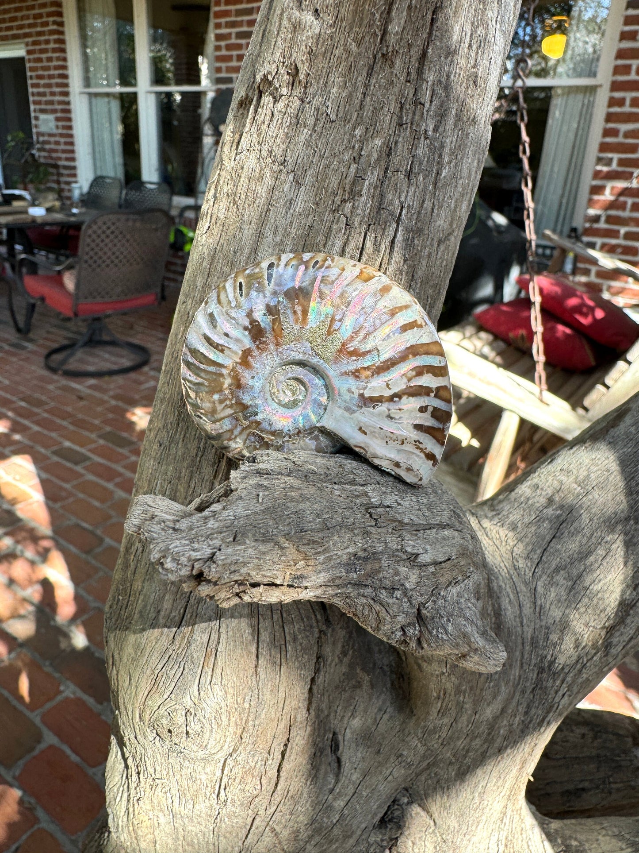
How far back is the black metal chair frame at <95, 283> relative to the red throw pillow at <553, 337>, as seen by the camera? A rough figure will do. Reply in plain English.
Just about 0.8 m.
Depth to the red seat cushion at <83, 308>, please. A rough figure will do. Reply in plain English.
That's 3.7 m.
Verify: point <285, 442> has smaller depth from the camera than point <124, 297>.
Yes.
Compute the depth of point <247, 557> in camera coordinates. A rough figure will do. Reply in plain English.
Roughly 1.3 m.
